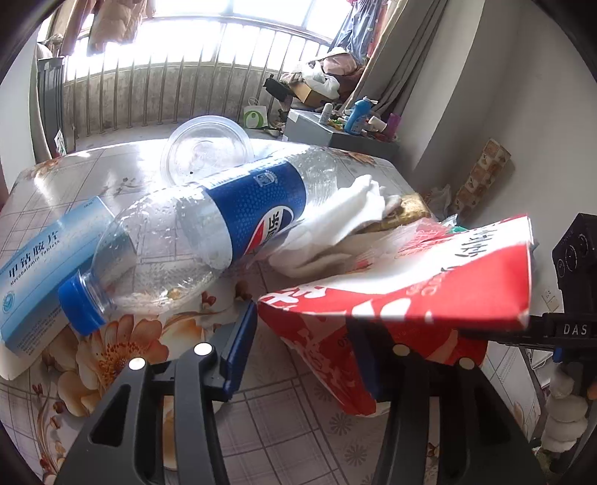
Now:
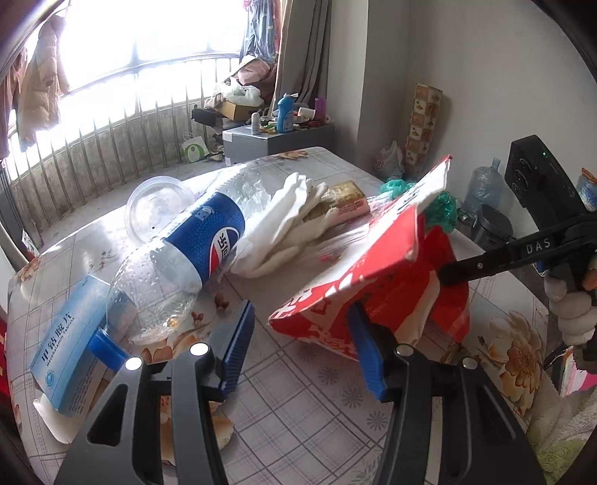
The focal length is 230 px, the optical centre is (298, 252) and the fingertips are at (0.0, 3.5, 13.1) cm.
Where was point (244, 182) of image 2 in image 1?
[314, 164]
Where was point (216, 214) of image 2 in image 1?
[278, 186]
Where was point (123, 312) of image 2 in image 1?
[113, 262]
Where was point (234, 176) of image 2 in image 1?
[309, 152]
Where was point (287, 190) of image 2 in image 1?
[359, 191]
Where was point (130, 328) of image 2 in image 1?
[118, 280]
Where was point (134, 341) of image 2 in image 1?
[117, 303]
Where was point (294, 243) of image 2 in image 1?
[346, 251]
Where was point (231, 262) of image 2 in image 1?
[273, 249]
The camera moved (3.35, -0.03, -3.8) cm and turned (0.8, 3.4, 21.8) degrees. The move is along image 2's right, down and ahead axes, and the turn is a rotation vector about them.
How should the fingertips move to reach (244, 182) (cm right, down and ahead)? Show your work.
Same point in image 1: (314, 164)
Lens distortion: too large to triangulate
Depth ≈ 23.9 cm
Right of the camera ≈ -5.9 cm
Down from the camera ≈ -7.6 cm
Offset = (right, down, depth) − fingertips = (-5.9, -7.6, 23.9) − (0.0, 3.5, 13.1) = (-5.9, -11.1, 10.8) cm
Between the fingers? no
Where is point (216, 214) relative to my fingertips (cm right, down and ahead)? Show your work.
Same point in image 1: (278, 186)
Lens distortion: too large to triangulate
Depth ≈ 18.7 cm
Right of the camera ≈ -7.1 cm
Down from the camera ≈ -3.2 cm
Offset = (right, down, depth) − fingertips = (-7.1, -3.2, 18.7) − (0.0, 3.5, 13.1) = (-7.1, -6.7, 5.6) cm
Between the fingers? no
